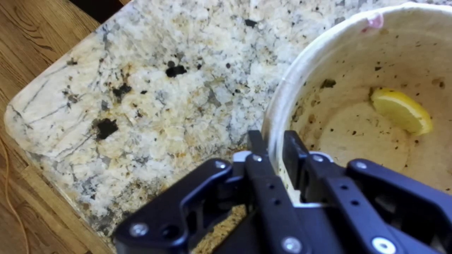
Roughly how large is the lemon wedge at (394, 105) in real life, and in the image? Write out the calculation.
Actual size ≈ 5.5 cm
Edges: (372, 91), (431, 130)
Apparent size = √((431 − 372)² + (130 − 91)²) = 71 px
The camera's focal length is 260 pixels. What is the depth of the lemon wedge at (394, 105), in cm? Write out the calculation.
Distance = focal length × actual size ÷ apparent size = 260 × 5.5 ÷ 71 = 20.1 cm
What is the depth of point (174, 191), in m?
0.100
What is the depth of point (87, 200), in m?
0.230
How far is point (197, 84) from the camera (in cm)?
22.6
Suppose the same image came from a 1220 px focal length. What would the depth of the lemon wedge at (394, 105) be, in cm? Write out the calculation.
Distance = focal length × actual size ÷ apparent size = 1220 × 5.5 ÷ 71 = 94.5 cm
